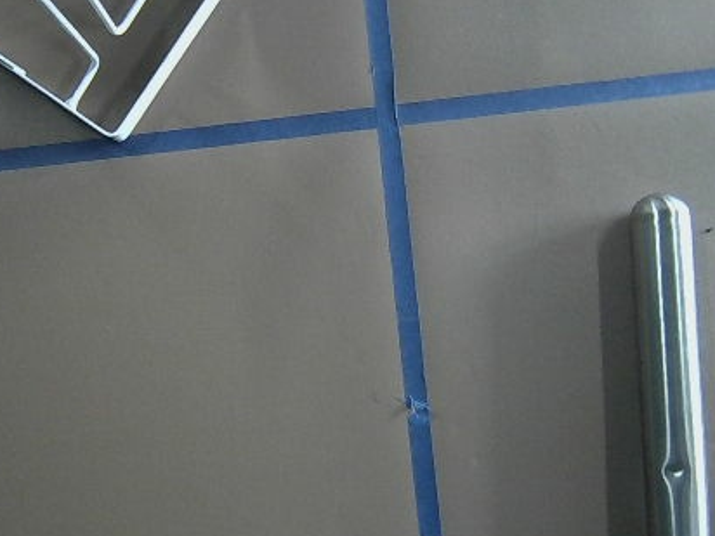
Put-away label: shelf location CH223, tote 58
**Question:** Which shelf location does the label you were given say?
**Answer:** The label says shelf location CH223.

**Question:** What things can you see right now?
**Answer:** I can see part of a white wire rack, a shiny rounded metal rod and crossing strips of blue tape on a grey-brown surface.

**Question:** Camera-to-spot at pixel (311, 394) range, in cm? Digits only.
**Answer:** 36.5

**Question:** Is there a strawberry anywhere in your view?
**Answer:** No, there isn't.

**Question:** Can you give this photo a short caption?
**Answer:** Blue tape cross on a tabletop

